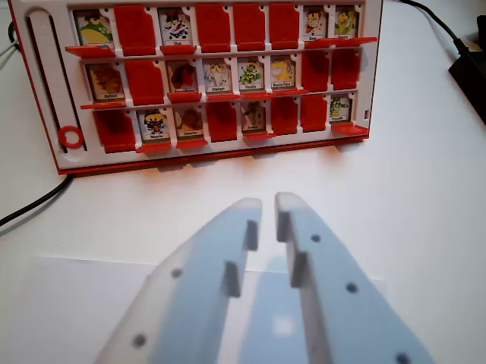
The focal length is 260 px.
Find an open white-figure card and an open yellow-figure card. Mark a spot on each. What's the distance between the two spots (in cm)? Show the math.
Open white-figure card: at (218, 76), depth: about 24.2 cm
Open yellow-figure card: at (282, 72), depth: about 25.2 cm
Difference in the image plane: about 6.1 cm
Depth difference = 25.2 - 24.2 = 1.0 cm
Distance = sqrt(difference in the image plane^2 + depth difference^2) = sqrt(6.1^2 + 1.0^2) = 6.2 cm
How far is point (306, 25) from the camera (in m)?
0.242
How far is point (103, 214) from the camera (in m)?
0.231
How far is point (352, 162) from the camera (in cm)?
28.2
